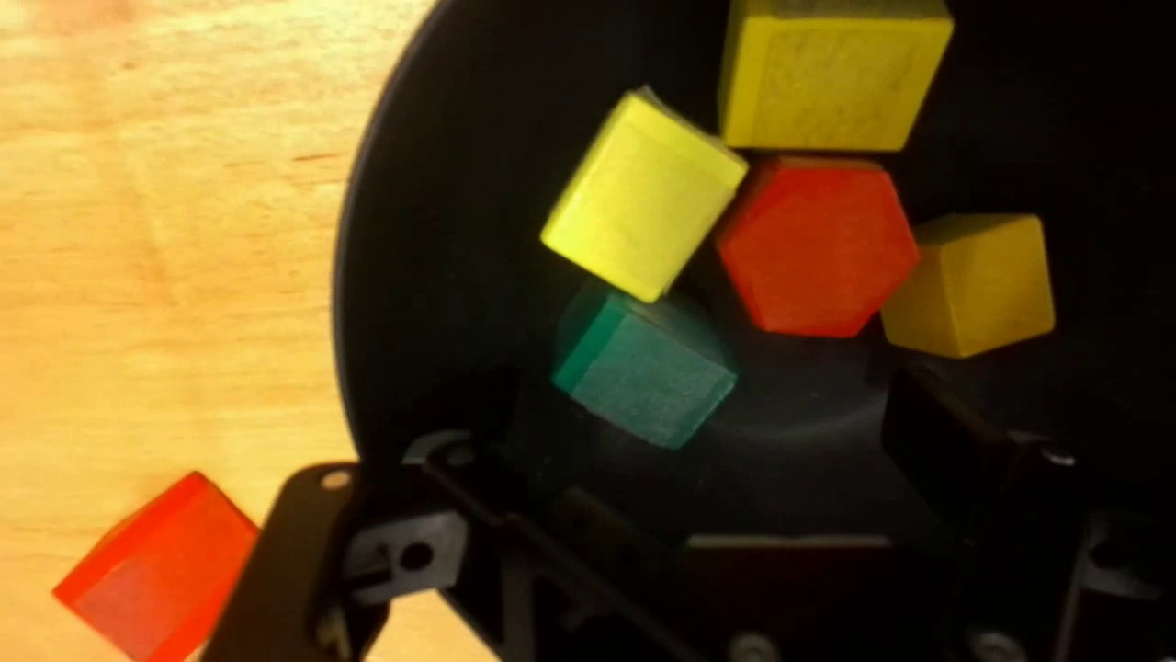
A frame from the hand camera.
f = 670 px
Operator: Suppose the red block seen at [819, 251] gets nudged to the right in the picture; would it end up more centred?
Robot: No.
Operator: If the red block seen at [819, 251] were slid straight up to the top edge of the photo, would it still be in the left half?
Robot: No.
